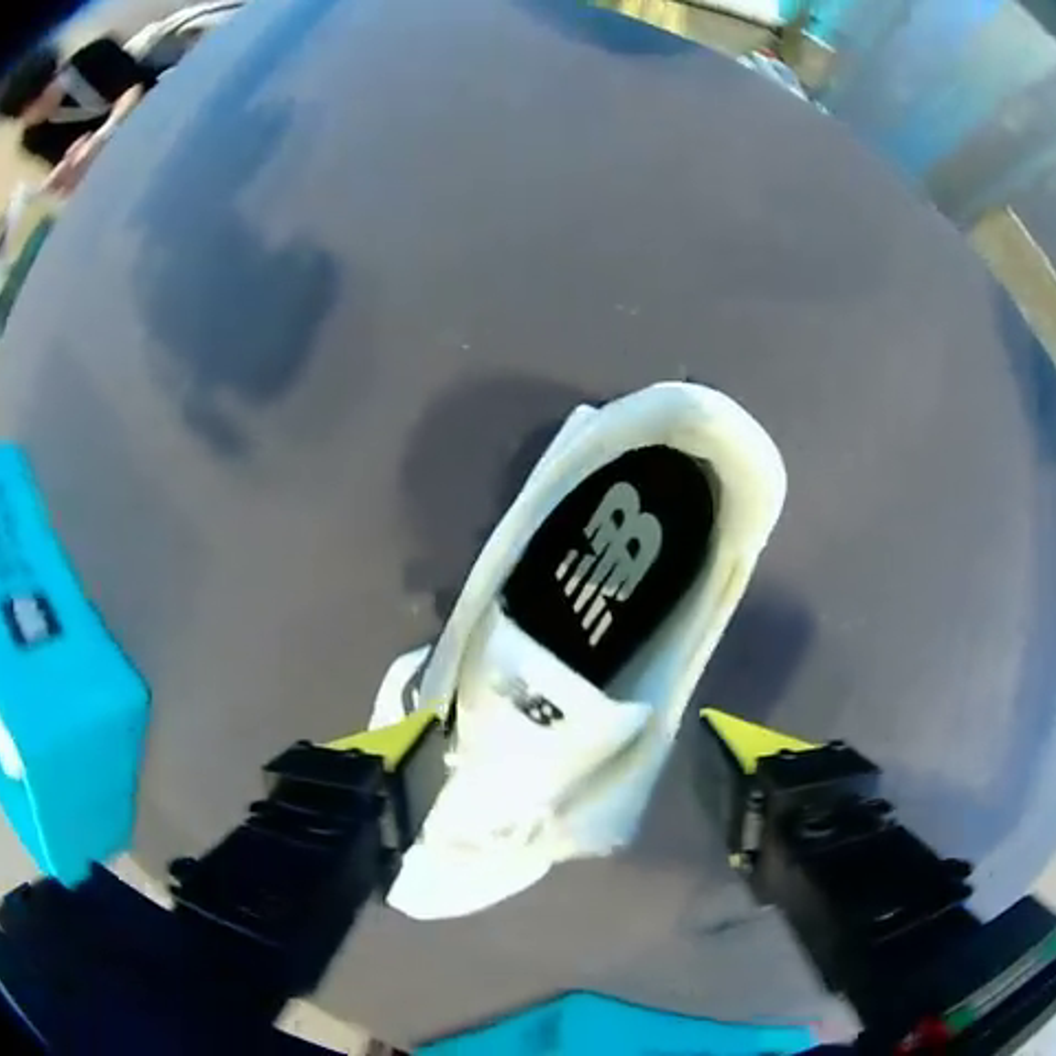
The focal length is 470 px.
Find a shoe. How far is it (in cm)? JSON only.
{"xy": [623, 493], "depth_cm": 17.1}
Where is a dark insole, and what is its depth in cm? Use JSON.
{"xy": [608, 566], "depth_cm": 17.6}
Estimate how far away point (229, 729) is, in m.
0.23
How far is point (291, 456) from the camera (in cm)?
21.4
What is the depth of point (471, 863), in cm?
15.2
